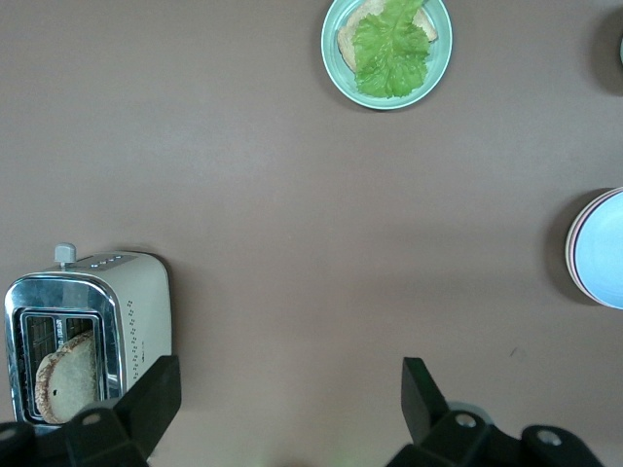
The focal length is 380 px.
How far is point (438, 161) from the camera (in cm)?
61.5
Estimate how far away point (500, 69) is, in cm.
59.3
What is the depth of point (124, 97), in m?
0.611
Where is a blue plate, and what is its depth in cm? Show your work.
Position in the image: (598, 255)
Endpoints: (598, 206), (598, 301)
Apparent size = 301 − 206 = 95 px
True size ≈ 15.5 cm
Depth = focal length × true size ÷ apparent size = 380 × 15.5 ÷ 95 = 62.0 cm
